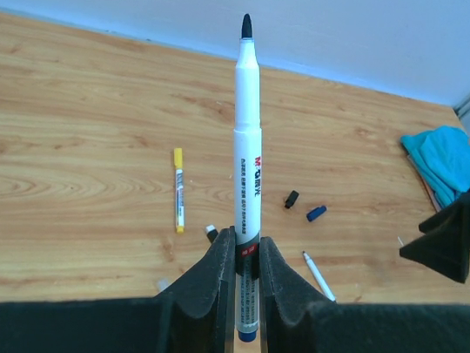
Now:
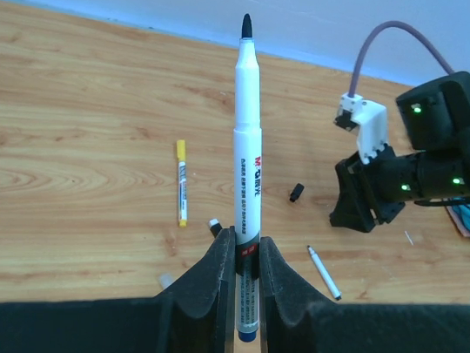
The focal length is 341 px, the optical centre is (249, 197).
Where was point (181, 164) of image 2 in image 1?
[178, 171]
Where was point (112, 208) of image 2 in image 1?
[110, 215]
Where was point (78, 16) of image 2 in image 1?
[78, 28]
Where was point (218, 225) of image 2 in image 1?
[215, 231]
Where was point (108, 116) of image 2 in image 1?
[106, 125]
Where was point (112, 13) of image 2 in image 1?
[111, 25]
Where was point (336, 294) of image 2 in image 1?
[331, 298]
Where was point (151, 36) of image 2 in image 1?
[148, 47]
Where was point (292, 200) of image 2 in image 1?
[286, 206]
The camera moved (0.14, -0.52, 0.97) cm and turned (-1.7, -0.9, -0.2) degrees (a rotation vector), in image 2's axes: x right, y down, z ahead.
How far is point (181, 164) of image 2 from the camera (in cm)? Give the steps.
Same point in image 1: (178, 171)
Lens distortion: small
Without the rotation = (178, 171) rotated by (1.7, 0.9, 0.2) degrees = (183, 161)
Parallax in y = 161 - 164 = -3 px, too small to triangulate
Depth: about 49.1 cm
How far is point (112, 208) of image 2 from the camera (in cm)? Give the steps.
Same point in image 1: (110, 215)
Lens distortion: small
Without the rotation = (110, 215) rotated by (1.7, 0.9, 0.2) degrees = (116, 204)
Parallax in x = 116 - 112 = 4 px, too small to triangulate
Depth: about 43.3 cm
